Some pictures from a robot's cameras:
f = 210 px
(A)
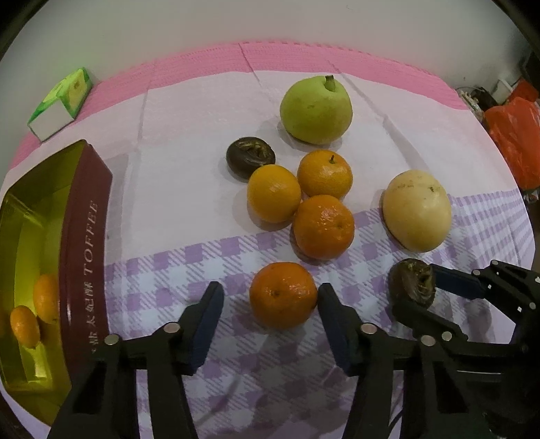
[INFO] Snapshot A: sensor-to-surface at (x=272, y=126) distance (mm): 198
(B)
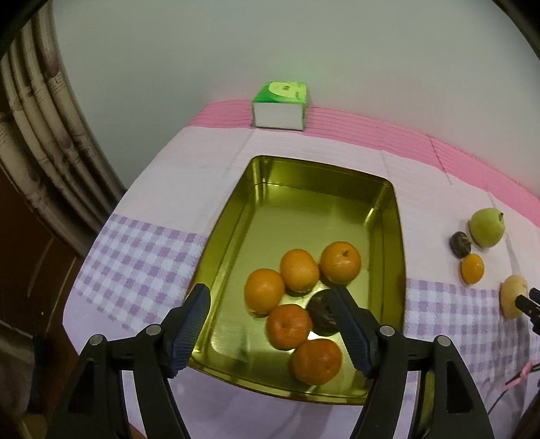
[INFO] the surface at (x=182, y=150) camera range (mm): 356
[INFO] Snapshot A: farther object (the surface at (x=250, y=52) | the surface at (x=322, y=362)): surface at (x=250, y=52)
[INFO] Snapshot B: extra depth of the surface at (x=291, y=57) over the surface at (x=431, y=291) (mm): 180
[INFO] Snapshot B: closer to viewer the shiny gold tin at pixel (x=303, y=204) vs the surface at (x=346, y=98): shiny gold tin at pixel (x=303, y=204)
